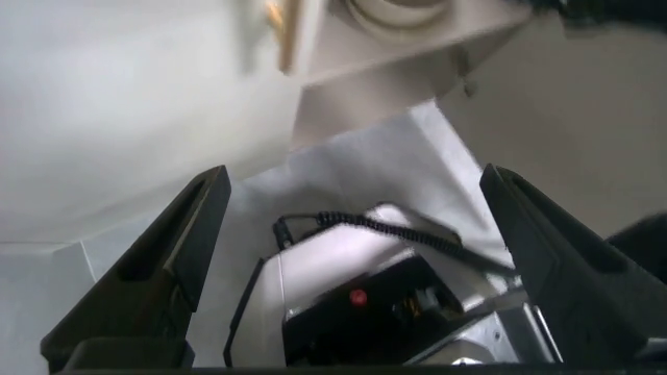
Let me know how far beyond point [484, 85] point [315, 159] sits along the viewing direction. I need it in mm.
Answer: 188 millimetres
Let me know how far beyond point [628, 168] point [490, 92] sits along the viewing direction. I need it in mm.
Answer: 140 millimetres
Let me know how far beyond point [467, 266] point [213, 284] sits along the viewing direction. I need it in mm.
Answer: 110 millimetres
